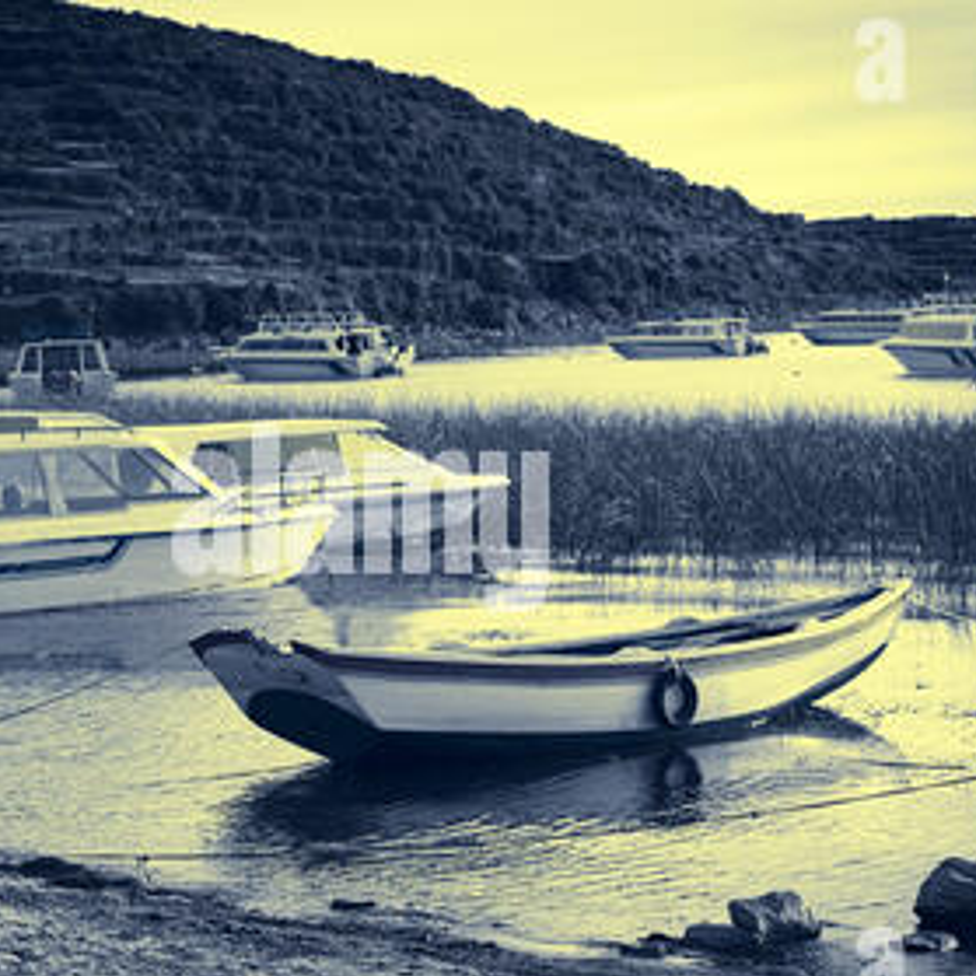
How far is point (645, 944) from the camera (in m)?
10.44
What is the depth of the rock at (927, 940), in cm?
1060.2
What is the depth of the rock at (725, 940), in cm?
1046.1
